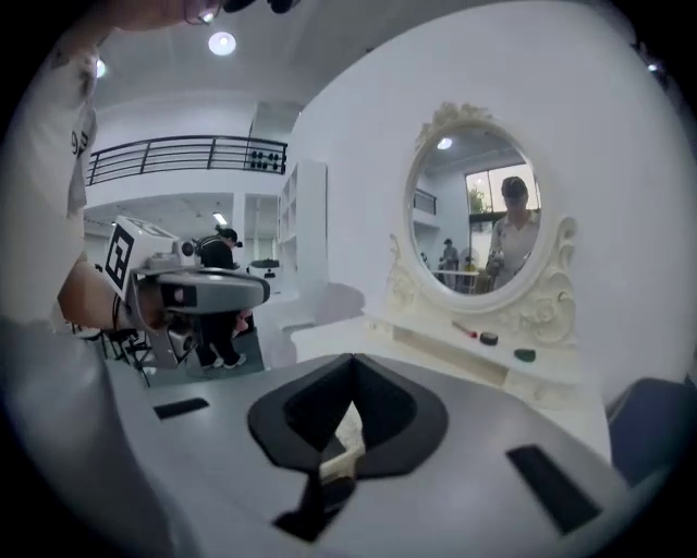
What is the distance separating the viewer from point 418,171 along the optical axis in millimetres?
546

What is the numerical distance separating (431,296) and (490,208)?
1.127 ft

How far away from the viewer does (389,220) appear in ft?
2.313

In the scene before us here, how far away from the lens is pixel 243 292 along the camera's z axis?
0.428ft

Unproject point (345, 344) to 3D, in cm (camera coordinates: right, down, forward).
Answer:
(-1.8, 25.9, 57.8)

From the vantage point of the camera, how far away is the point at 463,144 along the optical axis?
15.36 inches

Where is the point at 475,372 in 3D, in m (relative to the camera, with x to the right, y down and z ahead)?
(0.335, 0.262, 0.341)

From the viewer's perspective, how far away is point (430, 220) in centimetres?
56.1

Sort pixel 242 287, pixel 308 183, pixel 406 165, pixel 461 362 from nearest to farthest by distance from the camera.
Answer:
pixel 242 287 < pixel 461 362 < pixel 406 165 < pixel 308 183

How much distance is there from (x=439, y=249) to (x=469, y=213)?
0.160m

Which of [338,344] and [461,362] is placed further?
[338,344]

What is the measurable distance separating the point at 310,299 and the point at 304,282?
0.477 feet

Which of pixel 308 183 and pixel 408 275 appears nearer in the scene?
pixel 408 275

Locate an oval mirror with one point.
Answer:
[485, 223]

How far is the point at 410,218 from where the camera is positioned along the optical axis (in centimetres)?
61.6

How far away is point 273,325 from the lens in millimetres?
1175

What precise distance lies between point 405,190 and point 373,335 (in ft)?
1.952

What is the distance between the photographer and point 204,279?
11.2cm
